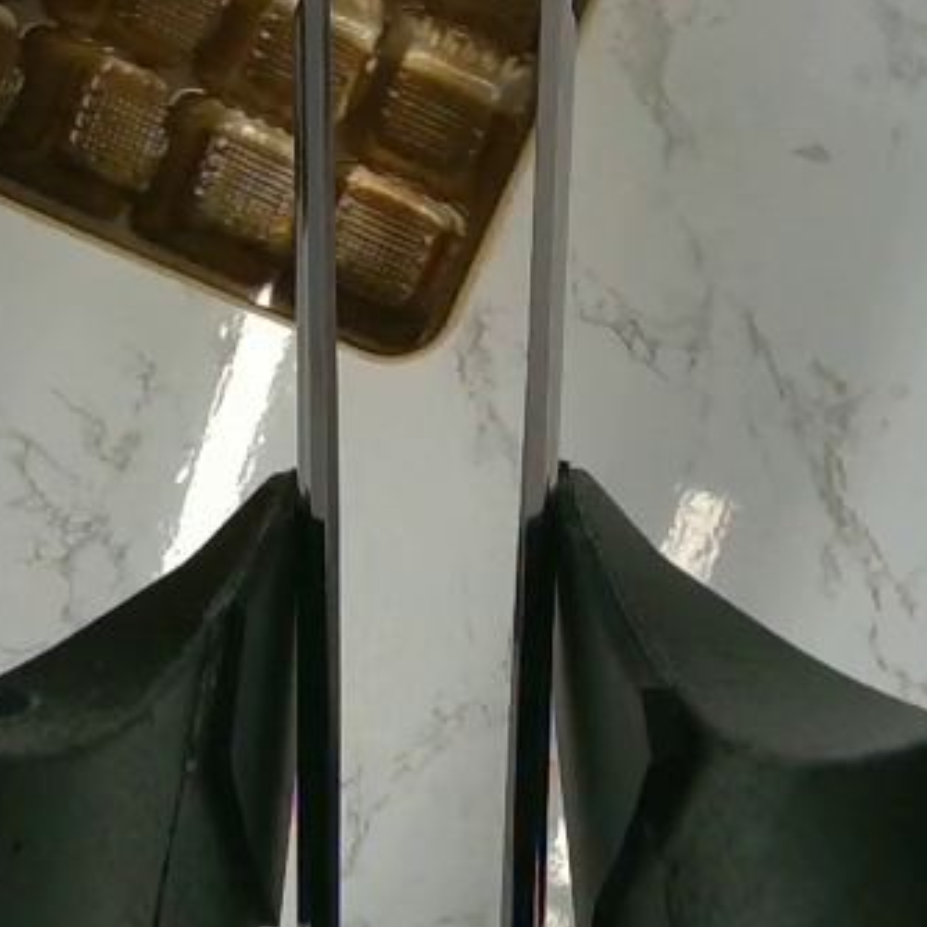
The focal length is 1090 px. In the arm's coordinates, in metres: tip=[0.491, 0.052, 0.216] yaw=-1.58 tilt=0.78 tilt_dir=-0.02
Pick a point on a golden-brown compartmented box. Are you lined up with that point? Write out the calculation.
Golden-brown compartmented box: at (65, 29)
Spot straight below the gripper: (429, 351)
Offset right in the picture ≈ -0.097 m
Offset up in the picture ≈ 0.092 m
Picture right, in the arm's axes = (cos(yaw), sin(yaw)) = (cos(-1.58), sin(-1.58)) = (-0.009, -1.000)
Picture up, in the arm's axes = (-sin(yaw), cos(yaw)) = (1.000, -0.009)
Move = offset right · picture right + offset up · picture up = -0.097 · (-0.009, -1.000) + 0.092 · (1.000, -0.009) = (0.093, 0.096) m
Target = tip + move = (0.491, 0.052) + (0.093, 0.096) = (0.584, 0.148) m
Length of the move = √(0.093² + 0.096²) = 0.134 m
Lined up (within 0.02 m)? 0.134 ≥ 0.02, so no
